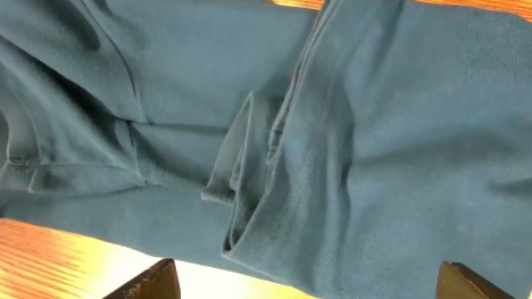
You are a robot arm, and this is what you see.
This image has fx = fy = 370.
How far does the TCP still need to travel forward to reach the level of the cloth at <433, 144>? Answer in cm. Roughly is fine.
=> 13 centimetres
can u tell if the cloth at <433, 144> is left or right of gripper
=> right
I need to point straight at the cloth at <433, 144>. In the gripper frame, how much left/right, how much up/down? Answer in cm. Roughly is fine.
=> 7 centimetres right / 2 centimetres down
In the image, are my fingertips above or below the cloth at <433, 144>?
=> below
